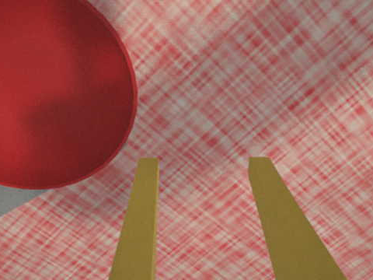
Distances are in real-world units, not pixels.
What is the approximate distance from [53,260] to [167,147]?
0.189 metres

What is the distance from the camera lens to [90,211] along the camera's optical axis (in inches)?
15.87

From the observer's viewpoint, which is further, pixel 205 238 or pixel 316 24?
pixel 205 238

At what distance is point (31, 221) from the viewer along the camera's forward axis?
0.402 m

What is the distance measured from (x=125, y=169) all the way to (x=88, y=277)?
0.153 m

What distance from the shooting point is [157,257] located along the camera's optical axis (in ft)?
1.446

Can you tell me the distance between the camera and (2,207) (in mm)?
391

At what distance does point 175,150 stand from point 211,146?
1.39 inches

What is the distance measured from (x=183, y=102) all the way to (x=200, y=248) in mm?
178

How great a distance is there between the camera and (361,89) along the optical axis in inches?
14.47

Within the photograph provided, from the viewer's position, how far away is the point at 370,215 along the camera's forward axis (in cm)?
44.0

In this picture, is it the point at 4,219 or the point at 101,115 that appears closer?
the point at 101,115

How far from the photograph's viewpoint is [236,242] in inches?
17.34

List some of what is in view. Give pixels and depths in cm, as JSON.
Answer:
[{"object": "bowl", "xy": [28, 89], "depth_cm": 33.4}]

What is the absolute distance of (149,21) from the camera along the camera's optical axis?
0.321m

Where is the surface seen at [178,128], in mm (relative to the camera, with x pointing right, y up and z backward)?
(-7, 11, -369)

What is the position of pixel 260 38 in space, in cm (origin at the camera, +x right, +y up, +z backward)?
(6.4, 8.8, -33.7)
